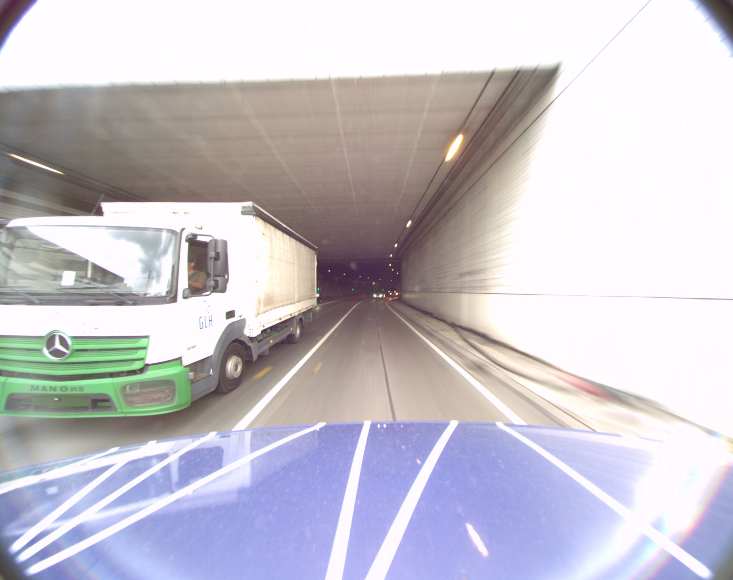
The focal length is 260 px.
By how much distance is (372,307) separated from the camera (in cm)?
2144

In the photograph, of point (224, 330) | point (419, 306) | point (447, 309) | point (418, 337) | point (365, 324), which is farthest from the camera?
point (419, 306)

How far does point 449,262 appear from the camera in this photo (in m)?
10.8

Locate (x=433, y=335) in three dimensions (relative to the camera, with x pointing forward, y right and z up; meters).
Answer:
(8.75, 2.24, -1.44)

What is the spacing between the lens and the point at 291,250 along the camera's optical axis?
6477 mm

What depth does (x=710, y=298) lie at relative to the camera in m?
2.45

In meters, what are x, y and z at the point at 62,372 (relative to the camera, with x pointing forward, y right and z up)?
(2.71, -3.22, -0.84)

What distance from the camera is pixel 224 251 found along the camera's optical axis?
3.90 m

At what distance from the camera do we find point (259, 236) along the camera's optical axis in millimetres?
4597

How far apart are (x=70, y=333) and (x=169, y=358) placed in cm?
102

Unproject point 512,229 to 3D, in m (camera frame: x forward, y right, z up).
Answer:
(5.95, 3.33, 1.46)

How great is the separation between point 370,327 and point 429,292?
5041mm

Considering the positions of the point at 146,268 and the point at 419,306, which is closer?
the point at 146,268

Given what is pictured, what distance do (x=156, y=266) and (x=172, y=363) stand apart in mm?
2265

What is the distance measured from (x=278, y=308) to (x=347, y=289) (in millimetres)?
52589

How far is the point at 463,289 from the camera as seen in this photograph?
30.0ft

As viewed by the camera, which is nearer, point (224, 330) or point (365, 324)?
point (224, 330)

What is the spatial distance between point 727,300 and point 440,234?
1035 centimetres

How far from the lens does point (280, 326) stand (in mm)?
5756

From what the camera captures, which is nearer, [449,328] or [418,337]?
[418,337]

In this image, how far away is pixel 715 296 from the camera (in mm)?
2401

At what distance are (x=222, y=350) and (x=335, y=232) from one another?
45.2 feet

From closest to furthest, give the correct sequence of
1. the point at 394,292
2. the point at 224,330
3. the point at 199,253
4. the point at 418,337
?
the point at 199,253 < the point at 224,330 < the point at 418,337 < the point at 394,292
